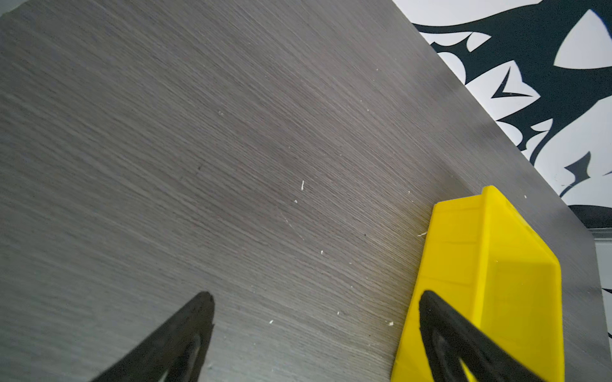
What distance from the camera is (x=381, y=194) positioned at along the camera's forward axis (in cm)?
27.6

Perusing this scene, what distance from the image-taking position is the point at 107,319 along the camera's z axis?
14.1 cm

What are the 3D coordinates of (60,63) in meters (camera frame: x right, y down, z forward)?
(-0.183, -0.087, 0.158)

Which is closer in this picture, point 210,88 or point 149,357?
point 149,357

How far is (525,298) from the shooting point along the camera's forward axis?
0.30m

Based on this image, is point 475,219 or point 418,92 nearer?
point 475,219

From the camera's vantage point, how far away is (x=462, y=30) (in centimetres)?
41.1

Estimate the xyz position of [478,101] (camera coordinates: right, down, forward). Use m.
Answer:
(0.392, -0.185, 0.490)

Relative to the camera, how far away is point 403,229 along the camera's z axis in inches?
11.09

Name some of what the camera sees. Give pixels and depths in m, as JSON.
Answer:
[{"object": "bin", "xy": [480, 265], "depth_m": 0.216}]

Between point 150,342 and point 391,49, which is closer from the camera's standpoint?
point 150,342

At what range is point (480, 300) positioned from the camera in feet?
0.67

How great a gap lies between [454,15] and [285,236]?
1.621 feet

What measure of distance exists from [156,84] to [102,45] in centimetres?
4.5

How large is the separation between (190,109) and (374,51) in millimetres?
293

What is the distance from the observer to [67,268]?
0.450 ft

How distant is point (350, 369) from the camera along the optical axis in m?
0.21

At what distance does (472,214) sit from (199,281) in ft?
0.98
